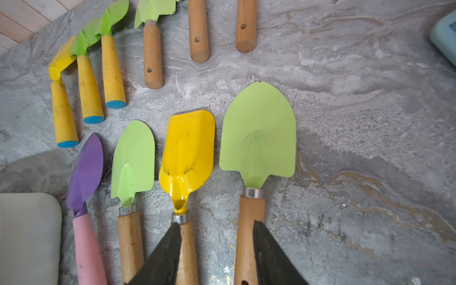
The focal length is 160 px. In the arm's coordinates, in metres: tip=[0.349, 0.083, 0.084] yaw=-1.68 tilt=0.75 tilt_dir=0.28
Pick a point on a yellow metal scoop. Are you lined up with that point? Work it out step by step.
Yellow metal scoop: pixel (187, 145)
Going straight down, the gripper lands at: (239, 214)
Gap right in the image ≈ -0.055 m
Gap up in the image ≈ 0.061 m
Image right, in the arm's axes = (cos(yaw), sin(yaw)) = (cos(-1.68), sin(-1.68)) = (-0.109, -0.994)
Image up, in the arm's axes = (-sin(yaw), cos(yaw)) = (0.994, -0.109)
Move = gap right · image right + gap up · image up = -0.055 · (-0.109, -0.994) + 0.061 · (0.994, -0.109) = (0.067, 0.048) m
New position = tip + move = (0.349, 0.083) + (0.067, 0.048) = (0.416, 0.131) m
Length of the move = √(0.067² + 0.048²) = 0.082 m
Lined up (within 0.02 m)? 0.082 ≥ 0.02, so no
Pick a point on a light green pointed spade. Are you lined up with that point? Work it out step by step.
Light green pointed spade: pixel (258, 133)
Going straight down, the gripper lands at: (239, 214)
Gap right in the image ≈ 0.020 m
Gap up in the image ≈ 0.070 m
Image right, in the arm's axes = (cos(yaw), sin(yaw)) = (cos(-1.68), sin(-1.68)) = (-0.109, -0.994)
Image up, in the arm's axes = (-sin(yaw), cos(yaw)) = (0.994, -0.109)
Move = gap right · image right + gap up · image up = 0.020 · (-0.109, -0.994) + 0.070 · (0.994, -0.109) = (0.067, -0.028) m
New position = tip + move = (0.349, 0.083) + (0.067, -0.028) = (0.416, 0.055) m
Length of the move = √(0.067² + (-0.028)²) = 0.073 m
Lined up (within 0.02 m)? 0.073 ≥ 0.02, so no
